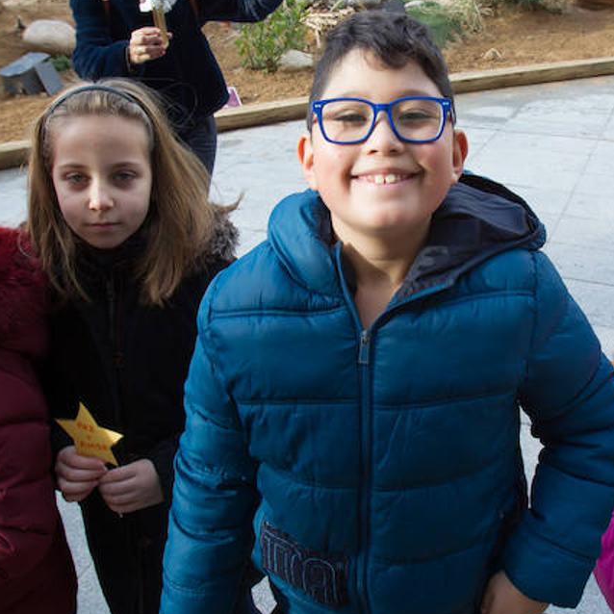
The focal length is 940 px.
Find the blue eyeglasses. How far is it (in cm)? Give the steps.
Position in the image: (367, 114)
Endpoints: (317, 119), (450, 115)
Size in the image = sqrt((450 - 317)**2 + (119 - 115)**2) = 133 px
Actual size ~ 12.3 cm
Distance from the camera = focal length * actual size / size in the image = 940 * 12.3 / 133 = 86.9 cm
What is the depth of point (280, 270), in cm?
91.1
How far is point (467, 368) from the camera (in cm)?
88.9
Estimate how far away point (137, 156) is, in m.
1.194
